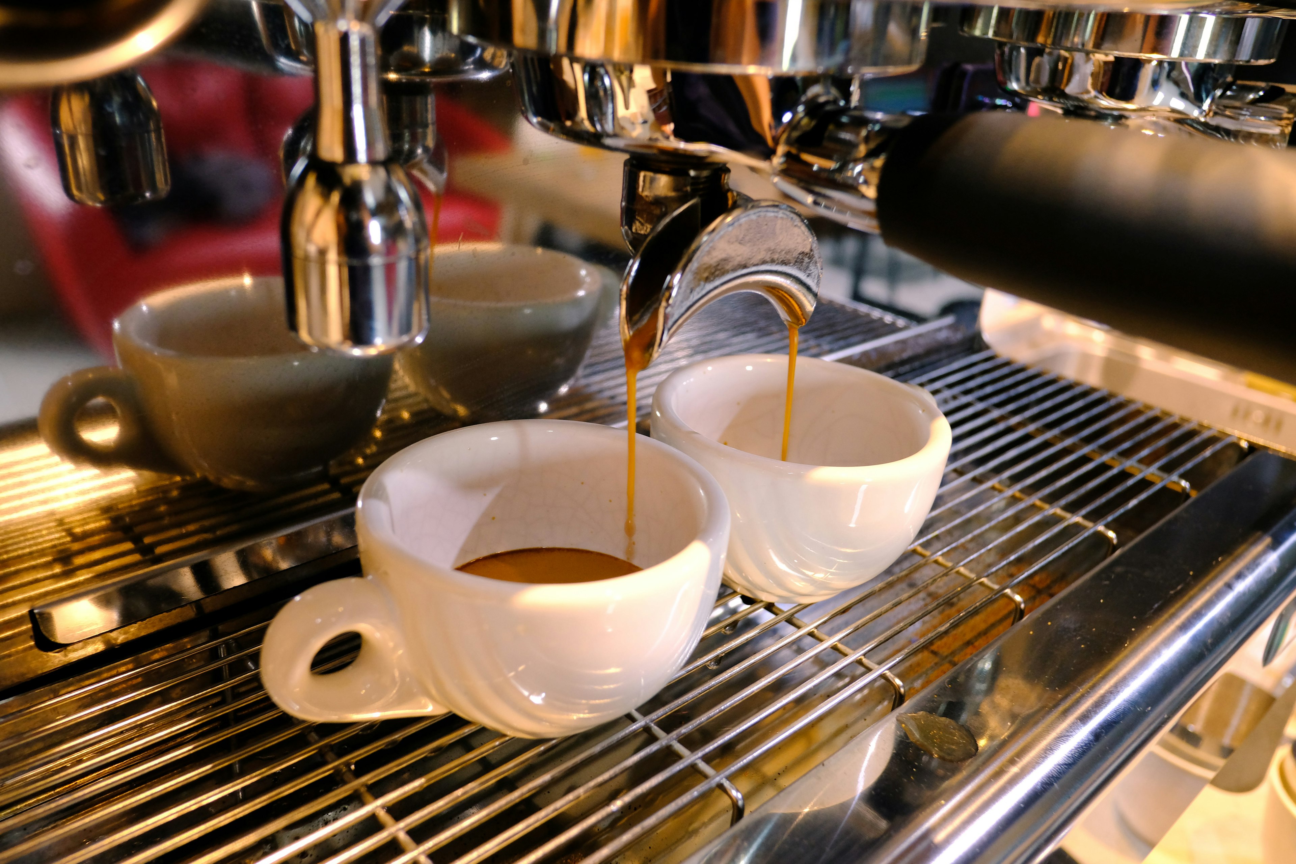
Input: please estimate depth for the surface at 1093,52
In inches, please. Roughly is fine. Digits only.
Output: 12
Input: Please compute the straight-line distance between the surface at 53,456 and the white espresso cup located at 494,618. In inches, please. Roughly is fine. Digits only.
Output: 4
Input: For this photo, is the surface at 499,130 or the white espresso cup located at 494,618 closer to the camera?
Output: white espresso cup located at 494,618
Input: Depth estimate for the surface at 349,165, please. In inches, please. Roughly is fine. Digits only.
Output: 8
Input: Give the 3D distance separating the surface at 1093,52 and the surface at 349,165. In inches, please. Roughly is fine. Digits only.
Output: 7
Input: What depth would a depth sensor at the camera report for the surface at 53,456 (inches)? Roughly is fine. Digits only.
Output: 11
